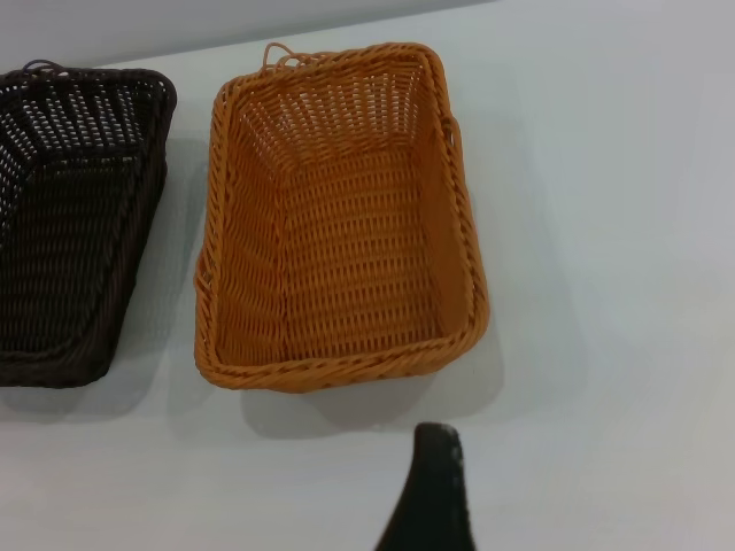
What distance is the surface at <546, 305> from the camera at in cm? 53.4 centimetres
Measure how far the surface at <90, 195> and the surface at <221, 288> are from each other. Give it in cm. 25.2 centimetres
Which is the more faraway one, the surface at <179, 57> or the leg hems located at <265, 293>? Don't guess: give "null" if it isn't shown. null
